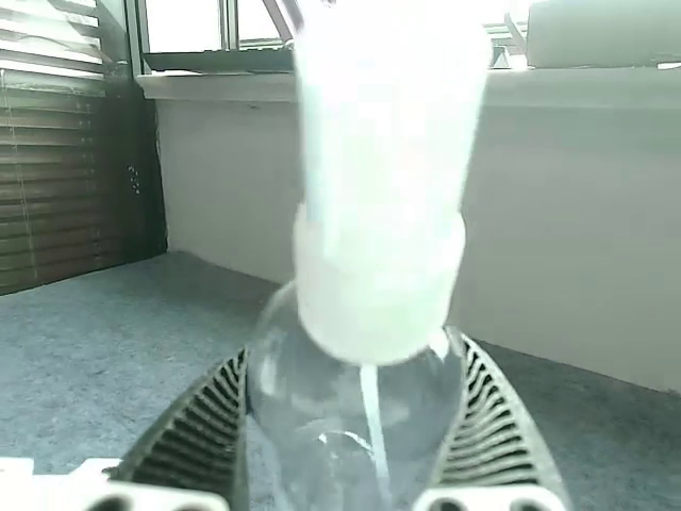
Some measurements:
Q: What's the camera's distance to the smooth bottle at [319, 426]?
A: I'd estimate 3.9 inches.
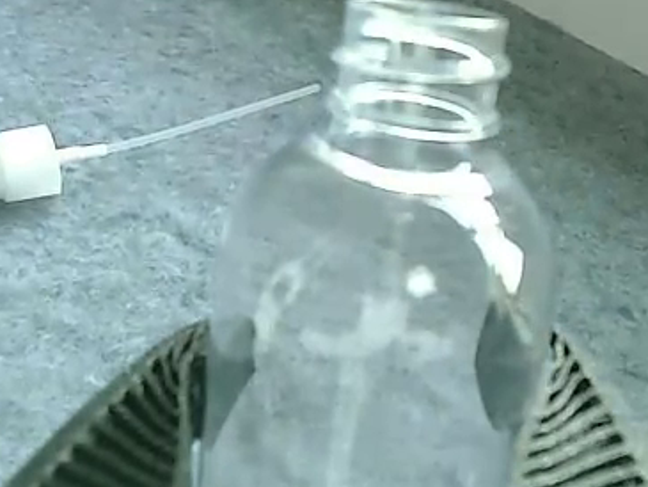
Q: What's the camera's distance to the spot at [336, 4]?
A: I'd estimate 16.0 inches.
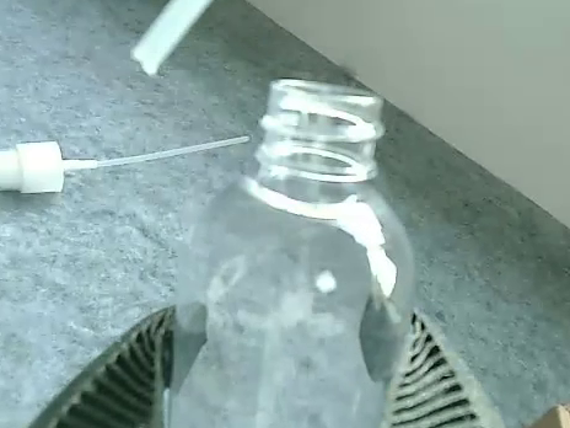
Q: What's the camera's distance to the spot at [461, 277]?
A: I'd estimate 12.8 inches.
